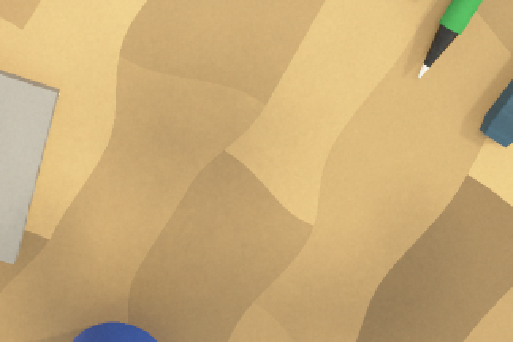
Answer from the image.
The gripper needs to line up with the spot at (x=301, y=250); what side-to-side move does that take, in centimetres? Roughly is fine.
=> About 2 centimetres right.
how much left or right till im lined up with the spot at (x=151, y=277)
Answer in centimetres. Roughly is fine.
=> Should be 4 centimetres left.
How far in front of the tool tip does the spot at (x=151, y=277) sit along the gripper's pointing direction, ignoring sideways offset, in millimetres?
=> 157 millimetres in the pointing direction.
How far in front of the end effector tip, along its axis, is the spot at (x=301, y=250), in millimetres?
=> Around 157 millimetres forward.
